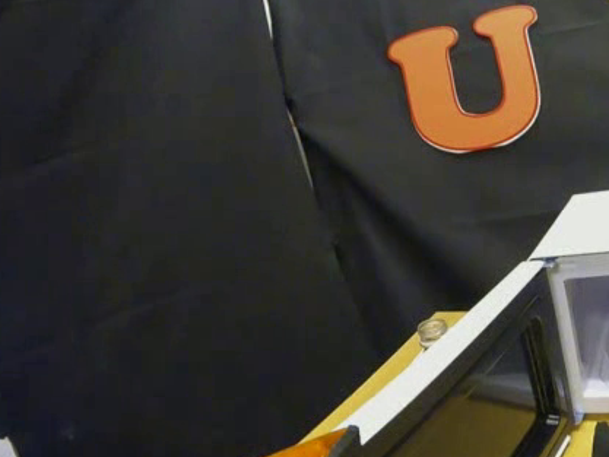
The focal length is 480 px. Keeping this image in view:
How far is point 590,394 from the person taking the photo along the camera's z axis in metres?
0.394

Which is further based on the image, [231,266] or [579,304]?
[231,266]

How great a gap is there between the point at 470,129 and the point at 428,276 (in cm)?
34.9

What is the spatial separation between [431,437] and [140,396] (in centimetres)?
72.5

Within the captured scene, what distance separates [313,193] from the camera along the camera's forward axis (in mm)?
972

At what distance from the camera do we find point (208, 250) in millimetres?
886

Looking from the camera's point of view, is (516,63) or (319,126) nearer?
(516,63)

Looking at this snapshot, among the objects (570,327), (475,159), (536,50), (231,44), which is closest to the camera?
(570,327)

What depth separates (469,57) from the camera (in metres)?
0.750

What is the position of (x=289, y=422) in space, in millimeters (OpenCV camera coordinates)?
(-62, 464, 934)

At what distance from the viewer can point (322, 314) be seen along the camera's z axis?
3.173 ft

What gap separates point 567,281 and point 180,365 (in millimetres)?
731

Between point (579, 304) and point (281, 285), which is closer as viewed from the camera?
point (579, 304)

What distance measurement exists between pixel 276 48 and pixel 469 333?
2.798 ft

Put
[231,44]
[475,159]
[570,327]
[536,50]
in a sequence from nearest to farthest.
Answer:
[570,327] → [536,50] → [475,159] → [231,44]

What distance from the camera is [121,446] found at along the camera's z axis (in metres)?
0.784

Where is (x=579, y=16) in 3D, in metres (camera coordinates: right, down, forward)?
(0.427, -0.421, 0.612)

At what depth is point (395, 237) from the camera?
3.062 feet

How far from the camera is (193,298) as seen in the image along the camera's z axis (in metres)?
0.874

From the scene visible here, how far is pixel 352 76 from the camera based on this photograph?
2.897ft

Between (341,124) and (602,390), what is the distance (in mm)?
714

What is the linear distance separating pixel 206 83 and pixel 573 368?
0.830 meters

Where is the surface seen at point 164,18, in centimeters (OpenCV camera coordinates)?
(-32.6, -45.8, 83.5)
